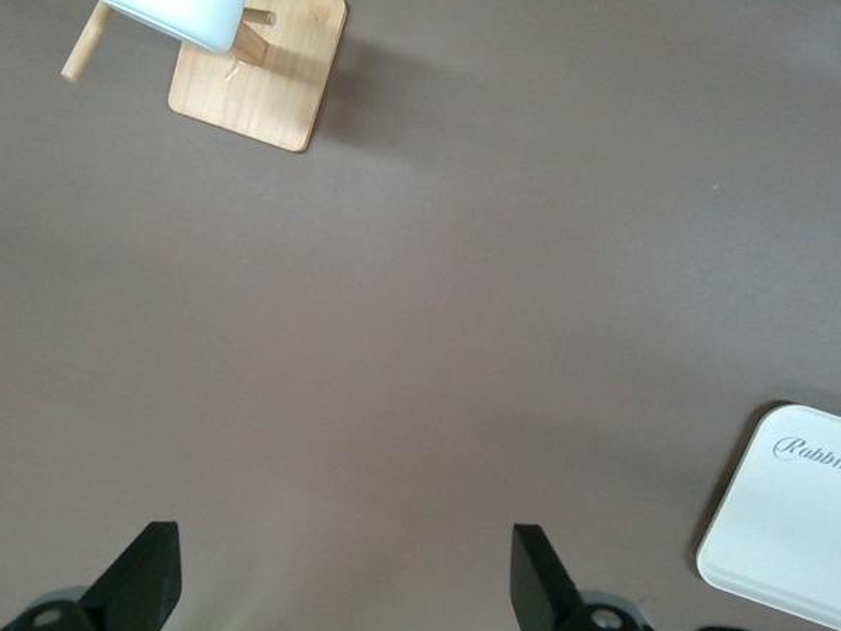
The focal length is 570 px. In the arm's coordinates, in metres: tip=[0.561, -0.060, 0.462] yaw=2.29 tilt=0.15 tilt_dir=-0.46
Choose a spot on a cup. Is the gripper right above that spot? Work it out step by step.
Cup: pixel (180, 9)
Where the gripper would land: (430, 337)
Gap right in the picture ≈ -0.127 m
Gap up in the picture ≈ 0.232 m
Picture right, in the arm's axes = (cos(yaw), sin(yaw)) = (cos(2.29), sin(2.29)) = (-0.659, 0.752)
Picture up, in the arm's axes = (-sin(yaw), cos(yaw)) = (-0.752, -0.659)
Move = gap right × picture right + gap up × picture up = -0.127 × (-0.659, 0.752) + 0.232 × (-0.752, -0.659) = (-0.091, -0.248) m
Target = tip + move = (0.561, -0.060) + (-0.091, -0.248) = (0.470, -0.308) m
Length of the move = √((-0.091)² + (-0.248)²) = 0.264 m
Lined up (within 0.02 m)? 0.264 ≥ 0.02, so no
